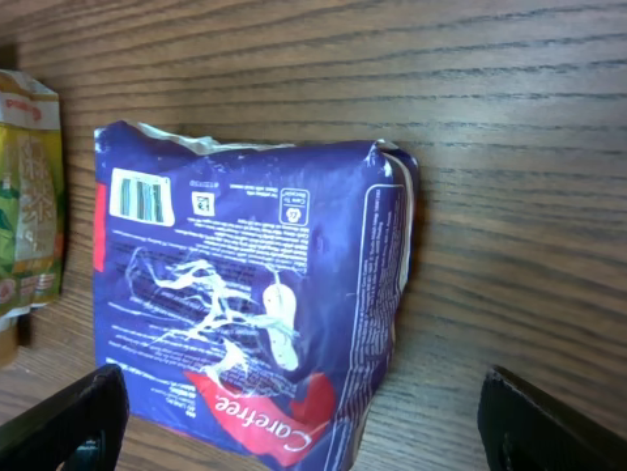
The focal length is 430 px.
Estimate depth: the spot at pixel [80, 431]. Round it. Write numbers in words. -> eight centimetres
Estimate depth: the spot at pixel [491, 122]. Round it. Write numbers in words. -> sixteen centimetres
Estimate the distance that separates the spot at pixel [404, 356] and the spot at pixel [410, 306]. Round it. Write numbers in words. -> two centimetres
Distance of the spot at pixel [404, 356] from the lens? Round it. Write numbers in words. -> nineteen centimetres
